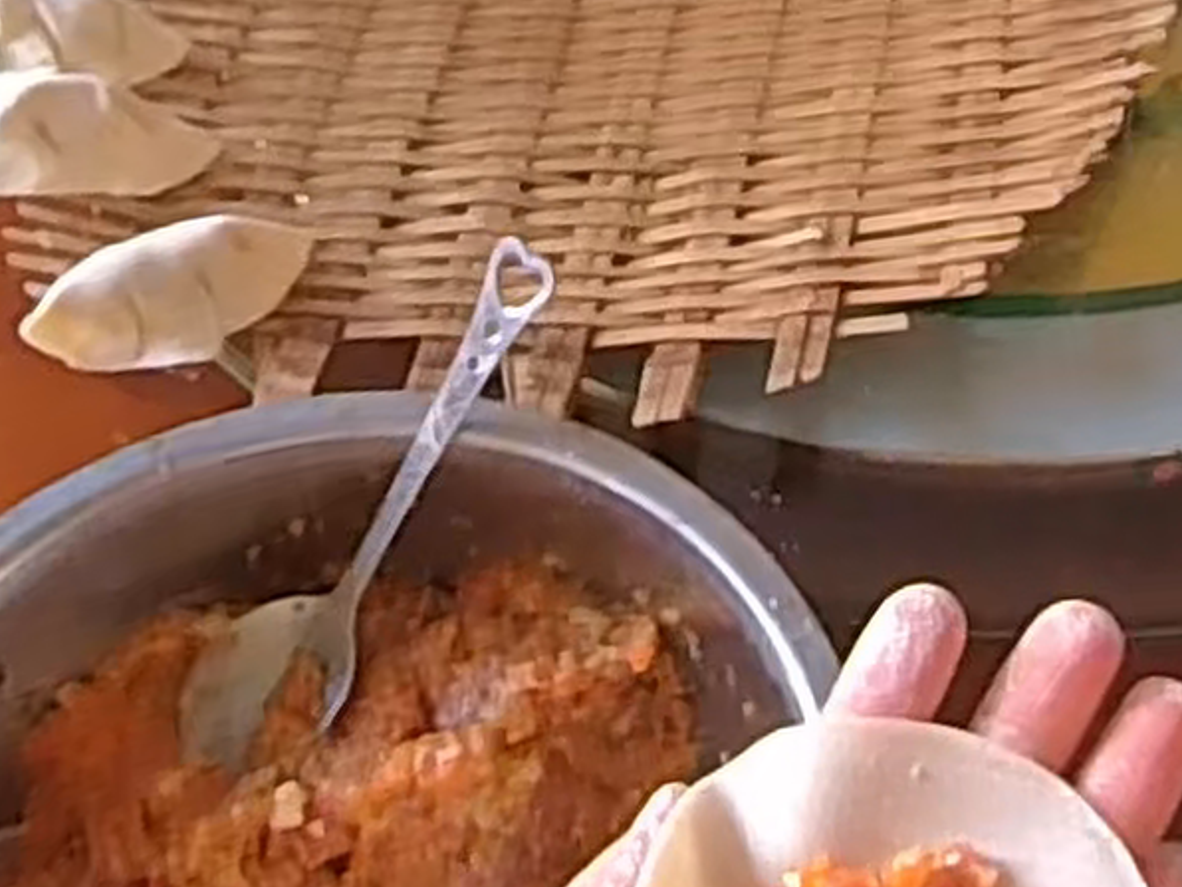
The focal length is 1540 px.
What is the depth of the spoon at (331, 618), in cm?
37.7
